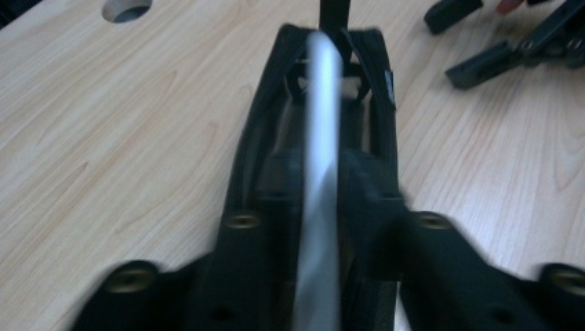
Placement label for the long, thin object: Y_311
1. For point (293, 48) and point (226, 138), whose distance to the camera is larger? Format: JSON
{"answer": "point (226, 138)"}
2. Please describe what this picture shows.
A pale, blurred stick is seen above a long black object on a light wood-grain surface, with black gripper parts along the bottom and at the upper right.
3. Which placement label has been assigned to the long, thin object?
Y_311
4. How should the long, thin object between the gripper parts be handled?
Grip it gently and keep it steady.
5. The open black case near (375, 88) and point (21, 71): which one is nearer to the camera? Format: JSON
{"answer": "open black case near (375, 88)"}
6. At what distance from the camera does point (538, 94) appear (metres)? Format: JSON
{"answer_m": 0.217}
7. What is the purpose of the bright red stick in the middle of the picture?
The stick is whitish, not red.
